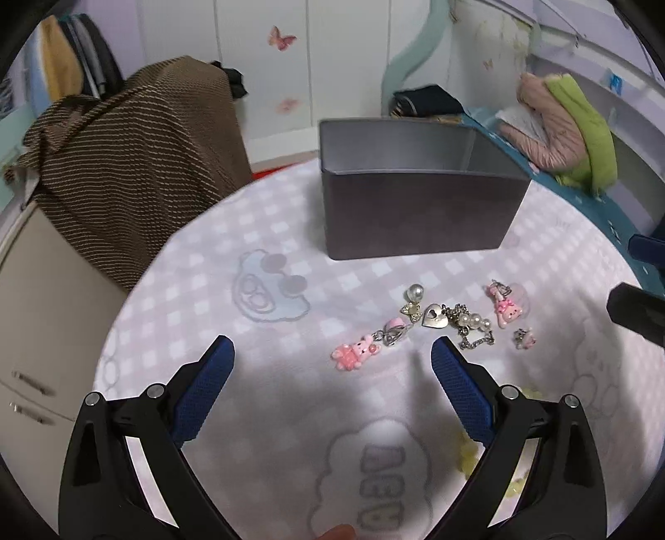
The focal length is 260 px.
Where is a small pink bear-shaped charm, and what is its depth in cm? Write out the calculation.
Location: (349, 357)
Edges: (335, 362), (378, 344)
Size in pixels = sqrt((378 - 335)^2 + (362 - 344)^2) = 47 px
Physical size: about 2.5 cm
Distance from the camera = focal length * physical size / size in pixels = 260 * 2.5 / 47 = 13.8 cm
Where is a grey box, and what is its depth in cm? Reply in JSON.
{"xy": [407, 186], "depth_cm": 13.1}
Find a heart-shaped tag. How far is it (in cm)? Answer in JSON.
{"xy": [435, 317], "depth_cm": 14.2}
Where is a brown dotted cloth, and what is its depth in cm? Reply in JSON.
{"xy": [128, 167], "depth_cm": 37.1}
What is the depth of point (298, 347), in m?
0.14
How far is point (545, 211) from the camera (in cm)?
20.9
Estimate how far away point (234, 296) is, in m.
0.16
